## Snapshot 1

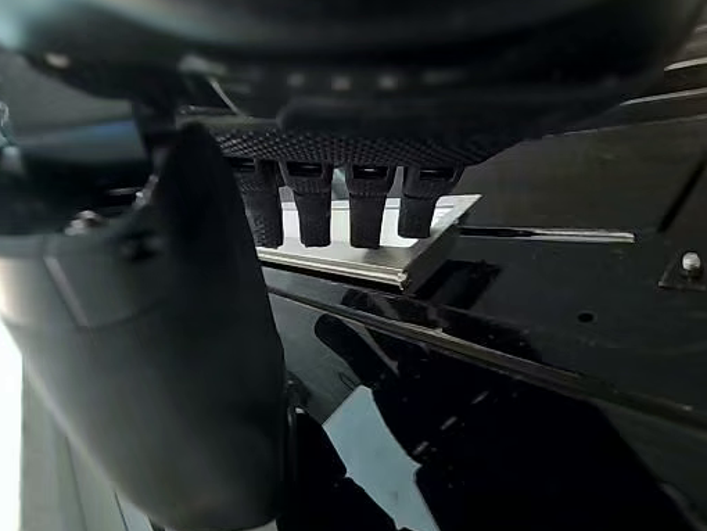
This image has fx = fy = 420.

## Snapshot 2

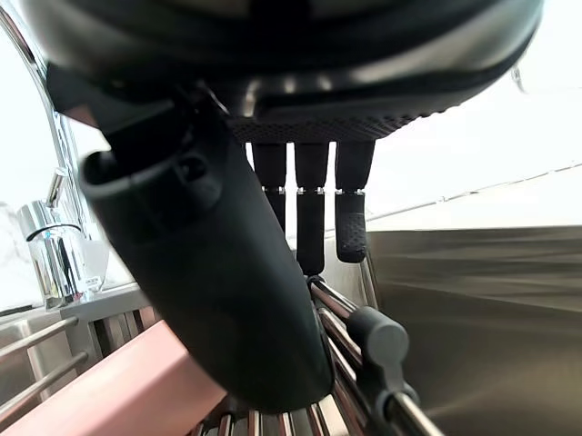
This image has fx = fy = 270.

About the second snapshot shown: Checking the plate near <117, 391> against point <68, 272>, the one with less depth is the plate near <117, 391>.
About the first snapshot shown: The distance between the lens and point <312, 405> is 0.12 m.
